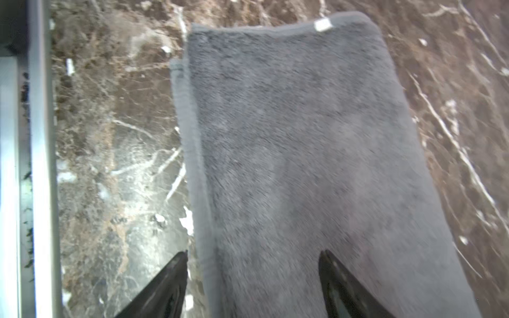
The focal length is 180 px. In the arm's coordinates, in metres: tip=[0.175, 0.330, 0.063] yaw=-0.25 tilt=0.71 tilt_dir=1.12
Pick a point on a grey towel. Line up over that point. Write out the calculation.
Grey towel: pixel (308, 175)
Spot straight below the gripper: (243, 245)
Offset right in the picture: about 0.052 m
Offset up in the picture: about 0.047 m
Picture right, in the arm's axes = (cos(yaw), sin(yaw)) = (cos(-0.25), sin(-0.25)) = (0.969, -0.247)
Picture up, in the arm's axes = (-sin(yaw), cos(yaw)) = (0.247, 0.969)
Move = offset right * picture right + offset up * picture up = 0.052 * (0.969, -0.247) + 0.047 * (0.247, 0.969) = (0.062, 0.033) m
Goal = tip + move = (0.175, 0.330) + (0.062, 0.033) = (0.237, 0.363) m
Length of the move = sqrt(0.062^2 + 0.033^2) = 0.070 m
Lined up already (within 0.02 m)? 0.070 >= 0.02, so no
